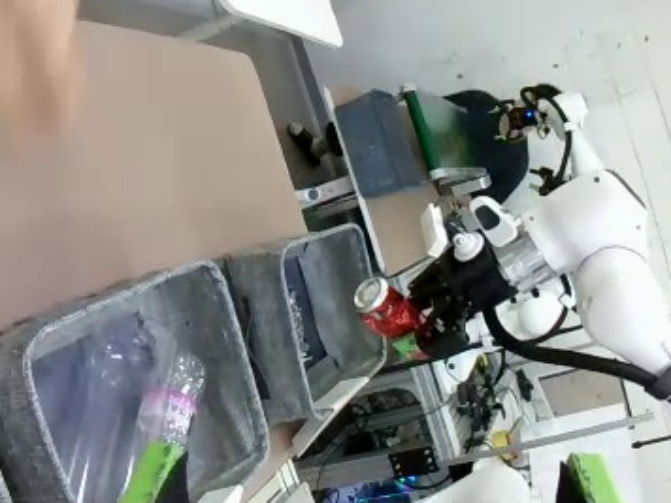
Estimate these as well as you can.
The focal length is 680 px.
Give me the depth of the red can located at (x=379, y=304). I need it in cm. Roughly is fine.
84 centimeters.
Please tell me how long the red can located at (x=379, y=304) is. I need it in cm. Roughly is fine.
9 centimeters.
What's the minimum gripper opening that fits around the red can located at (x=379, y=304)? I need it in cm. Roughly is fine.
6 centimeters.
